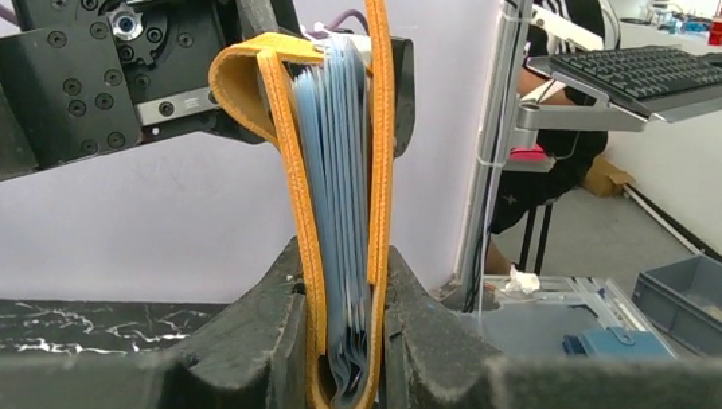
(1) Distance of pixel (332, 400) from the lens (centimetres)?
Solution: 11.4 cm
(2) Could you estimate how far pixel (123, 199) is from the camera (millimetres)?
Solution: 842 mm
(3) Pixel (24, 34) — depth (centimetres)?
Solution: 20.5 cm
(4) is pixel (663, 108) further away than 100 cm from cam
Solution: no
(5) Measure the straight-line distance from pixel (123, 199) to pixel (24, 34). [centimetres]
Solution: 67.8 cm
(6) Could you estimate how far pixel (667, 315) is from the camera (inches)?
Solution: 91.2 in
